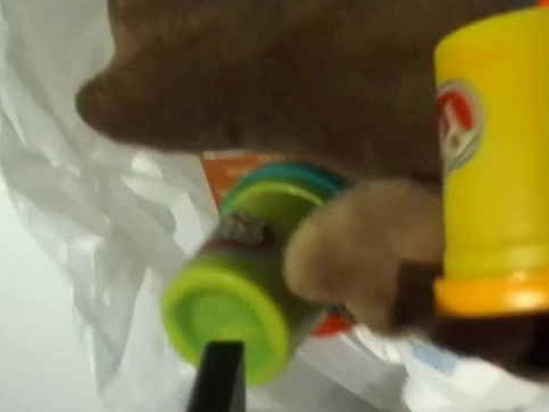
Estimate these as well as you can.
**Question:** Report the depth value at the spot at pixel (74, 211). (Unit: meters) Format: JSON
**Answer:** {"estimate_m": 0.265}

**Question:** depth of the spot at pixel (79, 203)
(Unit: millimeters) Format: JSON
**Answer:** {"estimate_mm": 264}

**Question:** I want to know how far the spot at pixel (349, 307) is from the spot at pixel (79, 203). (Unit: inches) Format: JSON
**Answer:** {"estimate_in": 4.1}

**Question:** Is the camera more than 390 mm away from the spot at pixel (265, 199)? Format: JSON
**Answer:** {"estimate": false}

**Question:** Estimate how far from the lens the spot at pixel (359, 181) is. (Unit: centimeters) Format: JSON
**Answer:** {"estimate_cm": 20.8}

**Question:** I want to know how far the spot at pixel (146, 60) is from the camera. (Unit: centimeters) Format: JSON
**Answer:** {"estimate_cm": 20.3}

